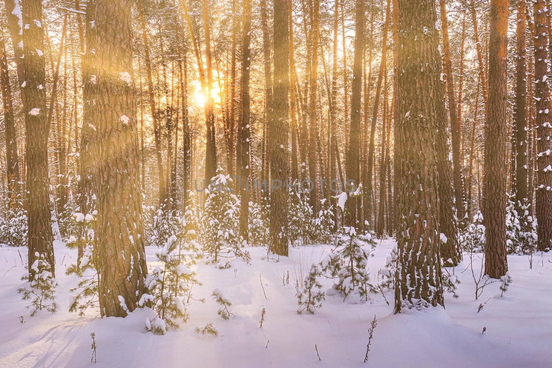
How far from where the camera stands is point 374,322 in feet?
10.0

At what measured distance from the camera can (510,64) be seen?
14.7 meters

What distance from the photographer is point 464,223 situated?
32.8 feet

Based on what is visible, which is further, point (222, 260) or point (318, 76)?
point (318, 76)

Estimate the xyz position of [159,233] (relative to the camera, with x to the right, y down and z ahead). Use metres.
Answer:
(-4.78, 2.02, 11.92)

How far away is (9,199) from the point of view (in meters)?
12.8

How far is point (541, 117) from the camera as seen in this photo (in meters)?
8.23

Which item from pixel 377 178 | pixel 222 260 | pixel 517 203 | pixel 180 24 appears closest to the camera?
pixel 222 260

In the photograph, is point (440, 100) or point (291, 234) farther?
point (291, 234)

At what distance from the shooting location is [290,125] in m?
17.0

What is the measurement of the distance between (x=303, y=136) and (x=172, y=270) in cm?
1327

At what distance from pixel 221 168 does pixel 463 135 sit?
53.0ft

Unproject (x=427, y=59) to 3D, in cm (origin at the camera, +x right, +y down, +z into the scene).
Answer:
(168, -139, 325)

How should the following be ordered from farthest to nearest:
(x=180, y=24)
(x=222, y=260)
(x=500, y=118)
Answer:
(x=180, y=24) → (x=222, y=260) → (x=500, y=118)

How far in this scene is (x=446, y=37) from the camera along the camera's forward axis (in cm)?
1026

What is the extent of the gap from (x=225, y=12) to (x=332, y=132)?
7951 mm

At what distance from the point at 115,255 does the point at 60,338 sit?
87cm

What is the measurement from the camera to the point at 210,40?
1419 cm

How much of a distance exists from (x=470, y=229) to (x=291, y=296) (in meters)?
8.50

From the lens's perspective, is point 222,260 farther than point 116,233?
Yes

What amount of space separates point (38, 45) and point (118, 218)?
450 centimetres

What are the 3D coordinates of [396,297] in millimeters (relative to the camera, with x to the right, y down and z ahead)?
(1399, 1311, 3385)

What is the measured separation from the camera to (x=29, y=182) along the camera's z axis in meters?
5.28
